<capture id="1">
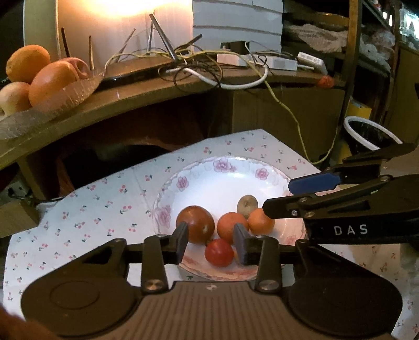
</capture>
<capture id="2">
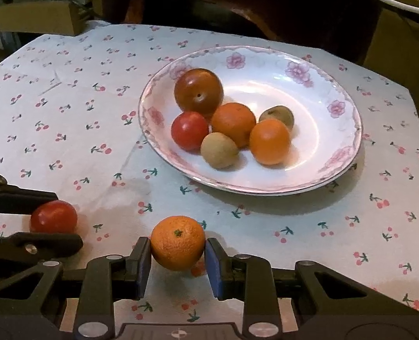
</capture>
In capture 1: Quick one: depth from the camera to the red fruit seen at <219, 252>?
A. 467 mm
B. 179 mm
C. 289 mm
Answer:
B
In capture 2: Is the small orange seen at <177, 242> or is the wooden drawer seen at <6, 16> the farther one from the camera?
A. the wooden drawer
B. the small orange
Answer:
A
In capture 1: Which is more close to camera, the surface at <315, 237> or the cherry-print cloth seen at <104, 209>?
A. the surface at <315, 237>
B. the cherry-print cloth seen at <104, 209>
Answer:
A
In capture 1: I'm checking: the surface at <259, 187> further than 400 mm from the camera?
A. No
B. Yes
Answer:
A
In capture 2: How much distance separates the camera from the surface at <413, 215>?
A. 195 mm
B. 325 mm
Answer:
A
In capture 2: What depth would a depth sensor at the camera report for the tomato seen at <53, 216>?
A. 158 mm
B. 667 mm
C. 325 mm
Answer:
A
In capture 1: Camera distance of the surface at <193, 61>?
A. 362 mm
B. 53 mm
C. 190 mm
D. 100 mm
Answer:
A
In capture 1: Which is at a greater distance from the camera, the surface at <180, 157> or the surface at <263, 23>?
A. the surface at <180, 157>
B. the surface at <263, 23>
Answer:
B
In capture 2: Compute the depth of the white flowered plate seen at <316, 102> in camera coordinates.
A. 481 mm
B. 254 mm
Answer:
B
